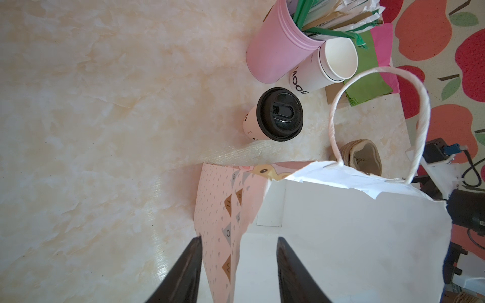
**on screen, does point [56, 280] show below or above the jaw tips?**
below

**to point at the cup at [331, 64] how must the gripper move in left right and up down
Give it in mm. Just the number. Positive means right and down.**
+182, -76

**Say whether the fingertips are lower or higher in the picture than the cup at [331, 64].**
lower

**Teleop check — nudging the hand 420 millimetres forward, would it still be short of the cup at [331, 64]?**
no

